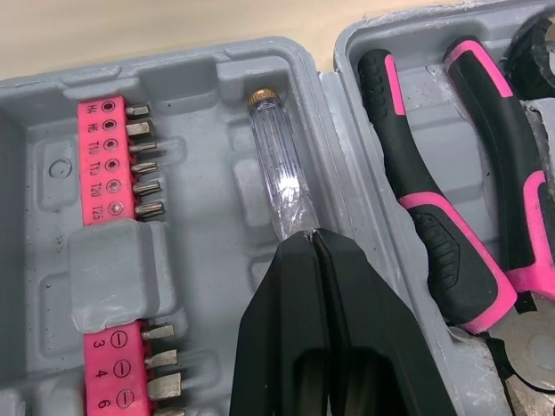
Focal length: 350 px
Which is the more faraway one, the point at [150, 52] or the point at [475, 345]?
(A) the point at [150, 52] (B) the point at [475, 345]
(A) the point at [150, 52]
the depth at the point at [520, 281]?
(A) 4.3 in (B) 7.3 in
(A) 4.3 in
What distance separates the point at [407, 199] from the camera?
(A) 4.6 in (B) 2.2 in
(A) 4.6 in
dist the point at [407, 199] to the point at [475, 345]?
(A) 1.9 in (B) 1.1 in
(A) 1.9 in
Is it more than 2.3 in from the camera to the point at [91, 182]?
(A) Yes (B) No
(A) Yes
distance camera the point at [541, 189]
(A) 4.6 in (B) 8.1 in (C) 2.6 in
(A) 4.6 in
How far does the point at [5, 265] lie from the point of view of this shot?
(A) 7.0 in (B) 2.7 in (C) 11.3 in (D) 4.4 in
(D) 4.4 in
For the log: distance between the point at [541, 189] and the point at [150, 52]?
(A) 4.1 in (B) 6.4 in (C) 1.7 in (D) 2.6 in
(B) 6.4 in
